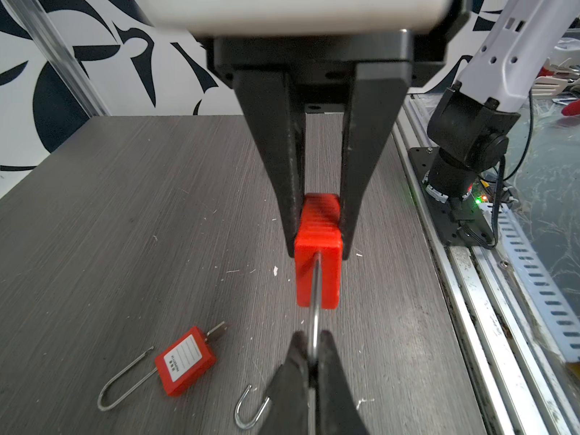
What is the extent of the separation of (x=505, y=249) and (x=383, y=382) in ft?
0.776

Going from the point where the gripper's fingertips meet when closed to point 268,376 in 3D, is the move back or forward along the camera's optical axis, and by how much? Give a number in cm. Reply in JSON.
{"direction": "forward", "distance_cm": 16.3}

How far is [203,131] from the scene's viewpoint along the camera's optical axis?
55.3 centimetres

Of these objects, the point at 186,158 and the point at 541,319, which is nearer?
the point at 541,319

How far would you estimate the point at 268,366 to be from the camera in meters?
0.264

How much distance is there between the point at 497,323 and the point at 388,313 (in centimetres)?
12.0

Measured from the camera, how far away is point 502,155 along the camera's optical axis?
0.922 ft

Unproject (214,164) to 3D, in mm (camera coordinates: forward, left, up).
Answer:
(479, 144, 98)

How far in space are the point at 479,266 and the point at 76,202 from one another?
24.97 inches

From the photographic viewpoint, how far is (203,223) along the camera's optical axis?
0.390 metres

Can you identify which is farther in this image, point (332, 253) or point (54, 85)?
point (54, 85)

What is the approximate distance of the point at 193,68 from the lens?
1.902 feet

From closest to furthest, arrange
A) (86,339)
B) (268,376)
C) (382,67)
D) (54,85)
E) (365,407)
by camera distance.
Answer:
(382,67), (365,407), (268,376), (86,339), (54,85)

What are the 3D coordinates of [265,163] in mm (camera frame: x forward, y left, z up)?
(99, 10, 21)

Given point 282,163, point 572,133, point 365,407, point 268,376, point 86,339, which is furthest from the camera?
point 572,133

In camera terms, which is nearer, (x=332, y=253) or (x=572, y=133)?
(x=332, y=253)

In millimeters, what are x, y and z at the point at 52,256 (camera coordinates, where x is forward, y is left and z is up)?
(380, 336, -51)

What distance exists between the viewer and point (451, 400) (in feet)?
0.751

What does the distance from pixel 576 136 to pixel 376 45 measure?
645 millimetres

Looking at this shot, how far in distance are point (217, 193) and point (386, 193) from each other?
288 mm

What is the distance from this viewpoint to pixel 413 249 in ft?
1.075

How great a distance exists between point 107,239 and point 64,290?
76mm

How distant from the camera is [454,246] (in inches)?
12.64

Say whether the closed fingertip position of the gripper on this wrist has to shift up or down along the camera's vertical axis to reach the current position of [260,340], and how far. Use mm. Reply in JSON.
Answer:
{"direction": "down", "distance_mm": 80}

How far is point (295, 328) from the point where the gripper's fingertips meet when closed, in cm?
20.0

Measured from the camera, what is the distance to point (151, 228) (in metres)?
0.395

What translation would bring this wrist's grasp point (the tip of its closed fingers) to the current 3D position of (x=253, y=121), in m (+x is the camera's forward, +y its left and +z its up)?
(-0.004, 0.021, 0.081)
